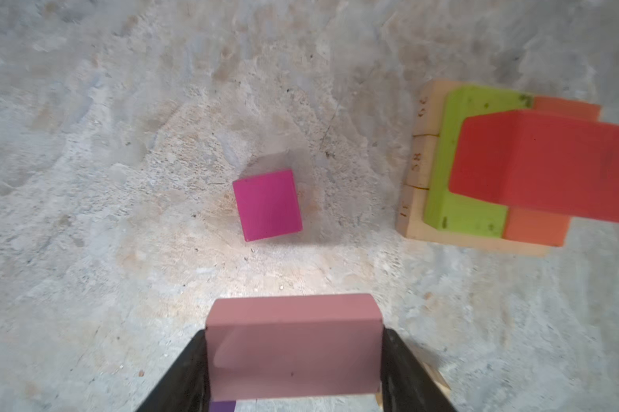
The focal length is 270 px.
Which one is more distant from the lens: the pink block @ (294,348) or the magenta cube @ (267,205)? the magenta cube
Looking at the picture, what's the actual width of the magenta cube @ (267,205)? A rough figure will do. around 3 centimeters
Length of the straight line joining the magenta cube @ (267,205) and the pink block @ (294,348)? A rough figure will do. around 6 centimeters
